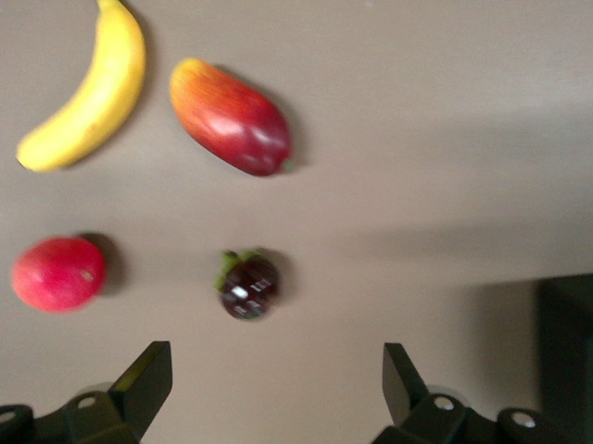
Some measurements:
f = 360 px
Q: After a 7 cm push forward along its pointing axis, is the end effector still shy of the banana? True or false?
A: true
Q: What move do the gripper fingers need, in their own frame, to reach the apple near 58,275?
A: Go 21.7 cm to the left, 0.1 cm up and 17.2 cm forward.
Q: how far should the hand go to the side and up or down to be in front of the banana
A: Go 16.3 cm to the left and 15.9 cm up.
